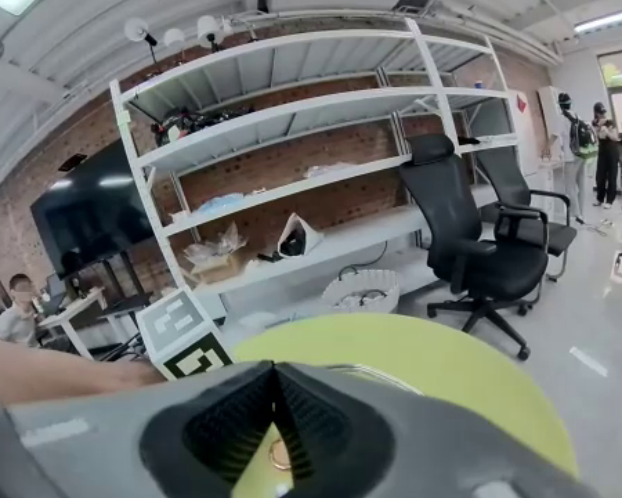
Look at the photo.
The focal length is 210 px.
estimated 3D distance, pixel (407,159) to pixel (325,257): 0.81 metres.
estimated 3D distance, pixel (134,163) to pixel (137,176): 0.08 metres.
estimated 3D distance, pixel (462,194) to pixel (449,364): 1.29 metres.
